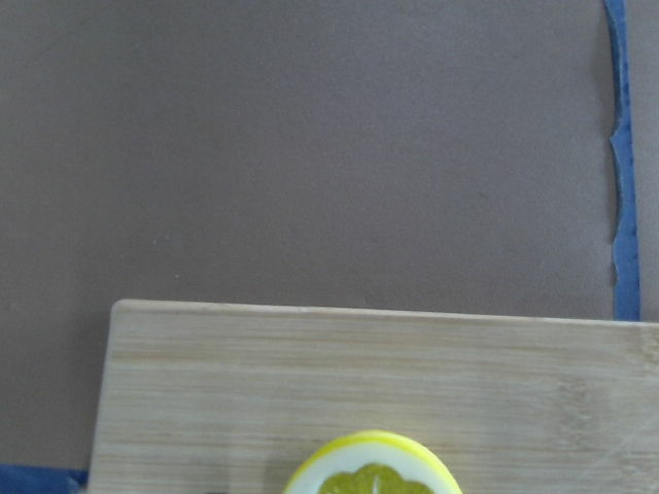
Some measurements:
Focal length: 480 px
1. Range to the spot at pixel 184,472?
0.149 m
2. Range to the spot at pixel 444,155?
0.191 m
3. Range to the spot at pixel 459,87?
0.197 m
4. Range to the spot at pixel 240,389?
0.155 m
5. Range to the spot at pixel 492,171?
0.190 m
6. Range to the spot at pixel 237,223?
0.184 m
